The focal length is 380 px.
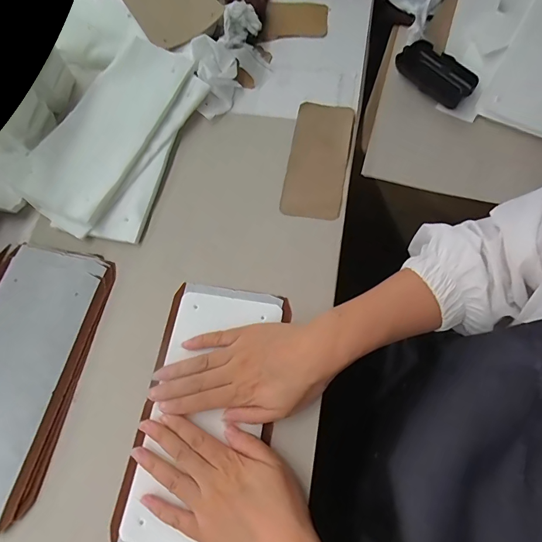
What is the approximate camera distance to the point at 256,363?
359 millimetres

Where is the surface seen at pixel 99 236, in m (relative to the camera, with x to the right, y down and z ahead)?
(-0.199, -0.040, 0.441)

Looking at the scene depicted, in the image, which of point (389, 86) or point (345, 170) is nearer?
point (345, 170)

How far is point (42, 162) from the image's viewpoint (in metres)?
0.438

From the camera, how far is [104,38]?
52.3 cm

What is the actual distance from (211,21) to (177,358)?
0.447 m

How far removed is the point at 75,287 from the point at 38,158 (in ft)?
0.517

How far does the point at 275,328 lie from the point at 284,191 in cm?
17.0

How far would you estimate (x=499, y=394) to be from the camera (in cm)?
26.0

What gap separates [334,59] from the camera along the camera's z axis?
1.713 ft

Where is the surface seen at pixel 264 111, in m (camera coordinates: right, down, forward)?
(-0.008, -0.210, 0.502)

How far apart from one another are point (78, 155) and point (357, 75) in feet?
1.218

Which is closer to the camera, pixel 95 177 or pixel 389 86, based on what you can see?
pixel 95 177

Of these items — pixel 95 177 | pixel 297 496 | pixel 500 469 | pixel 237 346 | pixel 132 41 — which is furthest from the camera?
pixel 132 41

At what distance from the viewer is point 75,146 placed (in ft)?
1.469

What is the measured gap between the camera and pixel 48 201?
433 millimetres

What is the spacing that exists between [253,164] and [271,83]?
0.414 feet

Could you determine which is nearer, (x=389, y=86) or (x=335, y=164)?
(x=335, y=164)

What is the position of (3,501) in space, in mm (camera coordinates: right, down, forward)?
(-245, 211, 349)

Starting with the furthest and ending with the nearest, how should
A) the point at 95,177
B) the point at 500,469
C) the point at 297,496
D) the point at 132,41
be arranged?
the point at 132,41
the point at 95,177
the point at 297,496
the point at 500,469

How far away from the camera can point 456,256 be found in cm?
34.9

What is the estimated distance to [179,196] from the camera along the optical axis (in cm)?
47.0

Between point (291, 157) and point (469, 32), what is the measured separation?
11.83 inches
